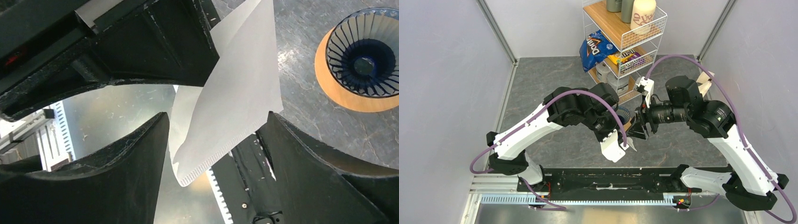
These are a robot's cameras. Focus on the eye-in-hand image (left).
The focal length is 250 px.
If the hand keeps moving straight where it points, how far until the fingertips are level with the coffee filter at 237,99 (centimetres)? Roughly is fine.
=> Looks like 3 centimetres.
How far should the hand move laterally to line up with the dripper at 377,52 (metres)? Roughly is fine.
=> It's 0.19 metres right.
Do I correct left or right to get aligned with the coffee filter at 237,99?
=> It's right for the coffee filter at 237,99.
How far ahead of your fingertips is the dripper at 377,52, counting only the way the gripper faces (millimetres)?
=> Around 143 millimetres forward.
